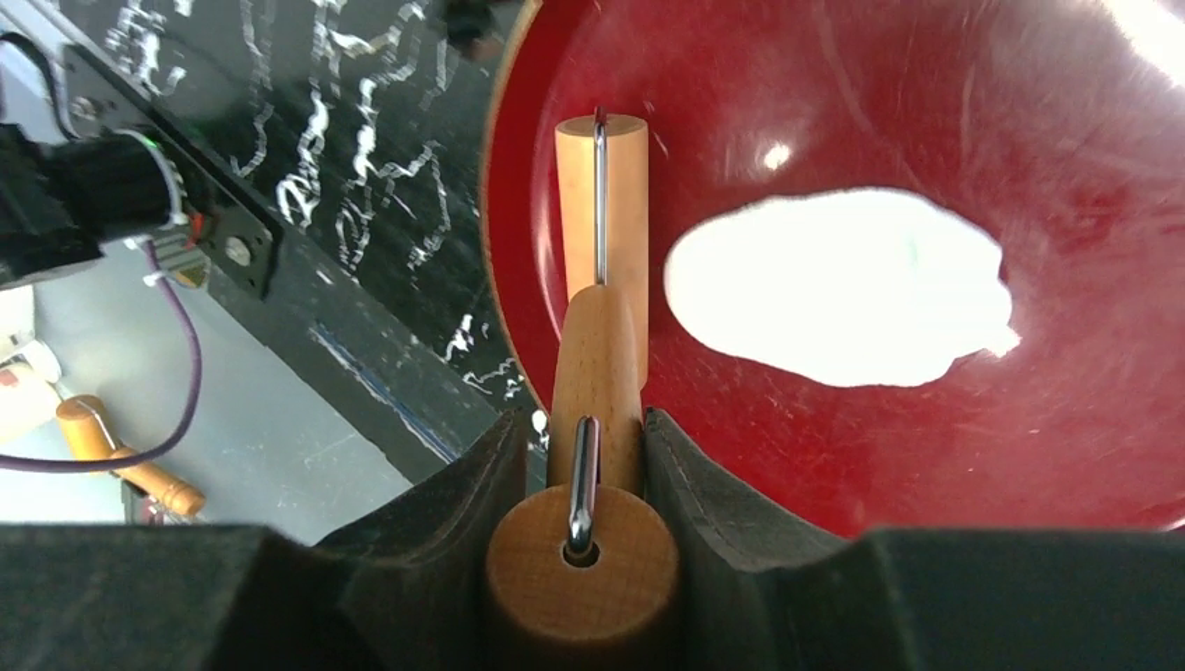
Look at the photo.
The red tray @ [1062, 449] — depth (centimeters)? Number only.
21.7
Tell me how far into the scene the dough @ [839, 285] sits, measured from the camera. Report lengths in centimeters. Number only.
22.6
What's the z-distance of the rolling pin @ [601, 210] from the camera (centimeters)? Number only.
19.9
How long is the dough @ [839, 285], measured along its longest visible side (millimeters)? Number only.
121
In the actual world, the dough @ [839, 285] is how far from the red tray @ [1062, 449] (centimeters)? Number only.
9.9
